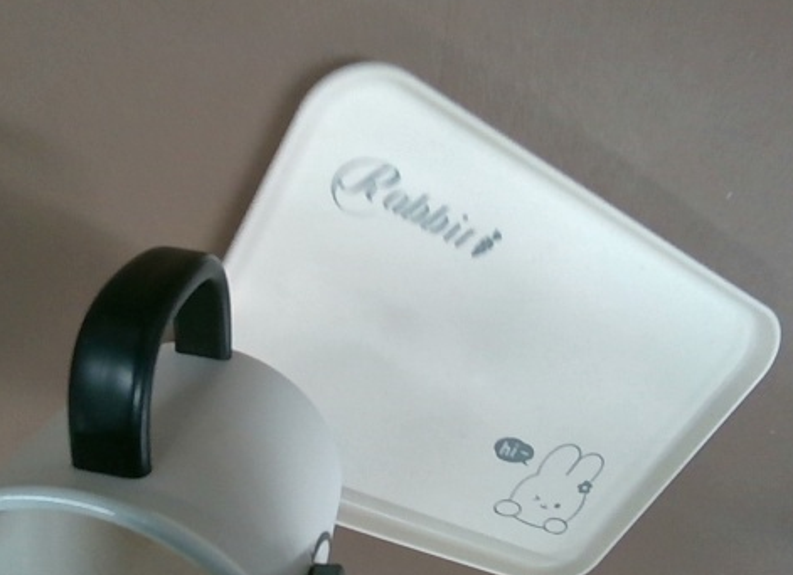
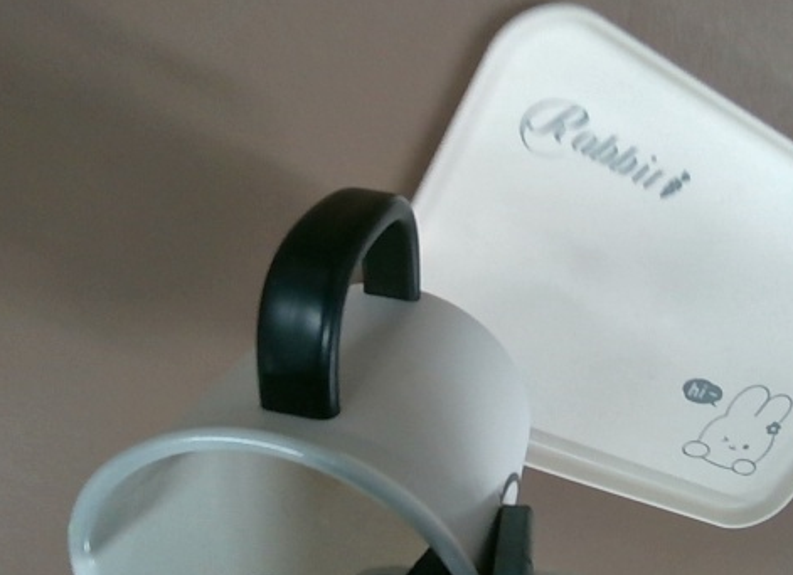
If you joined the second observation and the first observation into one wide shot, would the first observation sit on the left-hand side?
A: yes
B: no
B
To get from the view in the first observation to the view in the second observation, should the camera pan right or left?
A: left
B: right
A
